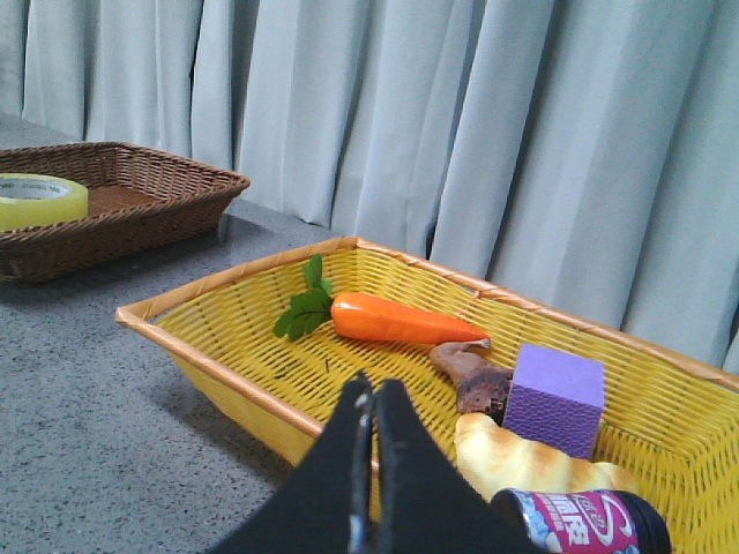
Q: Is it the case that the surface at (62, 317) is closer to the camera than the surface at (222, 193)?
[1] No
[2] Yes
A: [2] Yes
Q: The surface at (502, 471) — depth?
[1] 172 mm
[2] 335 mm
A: [2] 335 mm
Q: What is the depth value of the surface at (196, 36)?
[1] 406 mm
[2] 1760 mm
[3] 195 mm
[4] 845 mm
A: [4] 845 mm
